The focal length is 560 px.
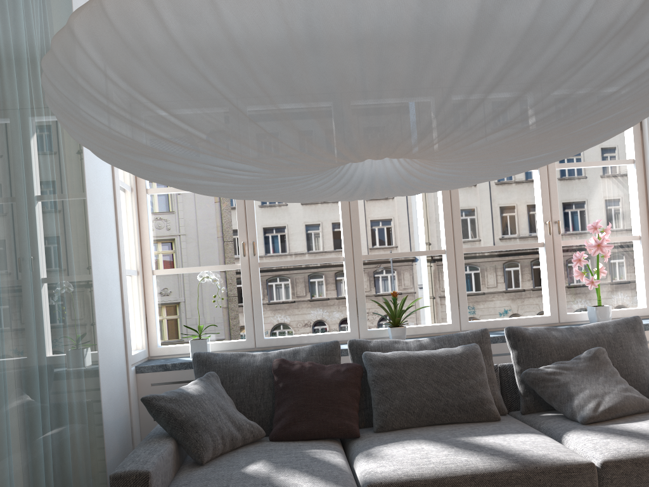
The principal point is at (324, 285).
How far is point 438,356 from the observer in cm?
301

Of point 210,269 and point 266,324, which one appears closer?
point 210,269

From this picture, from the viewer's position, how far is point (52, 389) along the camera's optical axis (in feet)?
7.02

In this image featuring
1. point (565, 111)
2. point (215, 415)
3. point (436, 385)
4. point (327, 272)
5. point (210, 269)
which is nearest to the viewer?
point (565, 111)

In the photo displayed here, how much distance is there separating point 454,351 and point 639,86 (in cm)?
216

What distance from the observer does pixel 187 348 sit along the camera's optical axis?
364cm

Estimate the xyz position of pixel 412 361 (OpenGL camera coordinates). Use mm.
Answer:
(466, -404, -2978)

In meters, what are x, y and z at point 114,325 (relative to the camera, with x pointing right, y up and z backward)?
(-1.11, -0.21, -2.97)

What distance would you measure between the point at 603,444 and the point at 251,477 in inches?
59.3

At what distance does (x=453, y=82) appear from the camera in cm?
86

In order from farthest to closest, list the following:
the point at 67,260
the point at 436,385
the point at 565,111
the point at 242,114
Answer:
the point at 436,385 > the point at 67,260 > the point at 565,111 > the point at 242,114

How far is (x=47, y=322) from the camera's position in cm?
214

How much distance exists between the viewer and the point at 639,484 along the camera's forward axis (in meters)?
2.26

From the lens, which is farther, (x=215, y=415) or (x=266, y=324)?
(x=266, y=324)

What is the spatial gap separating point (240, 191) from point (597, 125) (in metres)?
0.84

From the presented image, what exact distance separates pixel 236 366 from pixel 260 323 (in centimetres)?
67

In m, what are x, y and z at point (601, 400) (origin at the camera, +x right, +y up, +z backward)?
(1.37, -0.57, -2.76)

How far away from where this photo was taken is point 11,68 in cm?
200

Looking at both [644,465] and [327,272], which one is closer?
[644,465]

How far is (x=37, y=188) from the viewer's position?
2139 millimetres

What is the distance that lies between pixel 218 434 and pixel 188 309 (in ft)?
194

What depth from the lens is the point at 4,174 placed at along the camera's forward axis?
1.89m

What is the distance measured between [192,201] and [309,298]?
16320 millimetres
